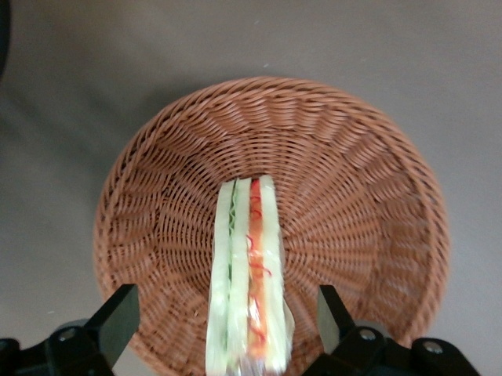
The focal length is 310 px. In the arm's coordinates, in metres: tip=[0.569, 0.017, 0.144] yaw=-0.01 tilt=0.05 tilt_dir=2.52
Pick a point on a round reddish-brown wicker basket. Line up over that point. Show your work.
Round reddish-brown wicker basket: at (359, 201)
Where the gripper would land: (239, 252)
Gap right in the image ≈ 0.107 m
Gap up in the image ≈ 0.026 m
Image right, in the arm's axes = (cos(yaw), sin(yaw)) = (cos(-0.01), sin(-0.01)) = (1.000, -0.010)
Image up, in the arm's axes = (-sin(yaw), cos(yaw)) = (0.010, 1.000)
Move = gap right × image right + gap up × image up = 0.107 × (1.000, -0.010) + 0.026 × (0.010, 1.000) = (0.107, 0.025) m
Goal = tip + move = (0.569, 0.017) + (0.107, 0.025) = (0.676, 0.042) m
Distance to move = √(0.107² + 0.025²) = 0.110 m
Already lined up (within 0.02 m)? 0.110 ≥ 0.02, so no
